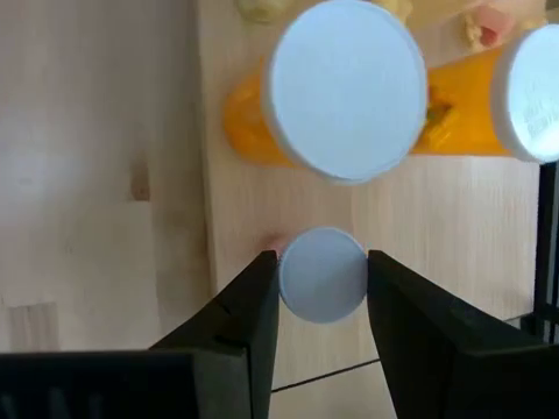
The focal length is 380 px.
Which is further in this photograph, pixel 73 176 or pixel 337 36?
pixel 73 176

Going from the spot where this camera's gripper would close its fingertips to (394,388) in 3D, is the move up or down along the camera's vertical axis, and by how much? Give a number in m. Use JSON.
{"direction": "down", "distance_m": 0.022}

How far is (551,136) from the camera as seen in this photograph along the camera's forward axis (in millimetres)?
116

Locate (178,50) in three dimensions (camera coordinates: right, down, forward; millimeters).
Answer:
(-48, -76, 180)

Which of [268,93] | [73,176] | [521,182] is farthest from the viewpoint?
[521,182]

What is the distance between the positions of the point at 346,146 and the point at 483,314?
47 mm

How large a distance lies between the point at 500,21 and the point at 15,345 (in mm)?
281

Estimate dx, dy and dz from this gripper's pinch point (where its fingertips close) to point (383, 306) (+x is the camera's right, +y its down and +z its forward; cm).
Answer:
(0.9, 0.4, -2.2)

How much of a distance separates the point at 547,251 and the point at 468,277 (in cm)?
11.9

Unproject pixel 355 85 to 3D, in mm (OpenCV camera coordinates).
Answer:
(18, -30, 89)

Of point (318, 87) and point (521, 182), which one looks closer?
point (318, 87)

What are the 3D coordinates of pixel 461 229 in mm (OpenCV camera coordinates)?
(100, 11, 199)

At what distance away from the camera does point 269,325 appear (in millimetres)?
79

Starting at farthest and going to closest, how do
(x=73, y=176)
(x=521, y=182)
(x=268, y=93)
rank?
(x=521, y=182), (x=73, y=176), (x=268, y=93)

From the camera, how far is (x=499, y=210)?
208 millimetres

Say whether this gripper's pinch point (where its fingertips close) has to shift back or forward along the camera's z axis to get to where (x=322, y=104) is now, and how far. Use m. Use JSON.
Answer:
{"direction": "back", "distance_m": 0.022}

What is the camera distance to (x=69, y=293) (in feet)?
0.583

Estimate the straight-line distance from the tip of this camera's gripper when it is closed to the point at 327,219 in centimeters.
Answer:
6.3

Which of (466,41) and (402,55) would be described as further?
(466,41)

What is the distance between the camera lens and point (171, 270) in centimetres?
19.2

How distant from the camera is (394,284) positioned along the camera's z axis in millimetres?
80

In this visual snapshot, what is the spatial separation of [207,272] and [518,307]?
0.190 meters

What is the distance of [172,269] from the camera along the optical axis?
19.2 centimetres

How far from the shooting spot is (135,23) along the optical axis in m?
0.172

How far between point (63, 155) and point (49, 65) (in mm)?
38

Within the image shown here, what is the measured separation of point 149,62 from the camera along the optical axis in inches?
6.94

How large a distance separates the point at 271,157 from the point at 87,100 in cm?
9.6
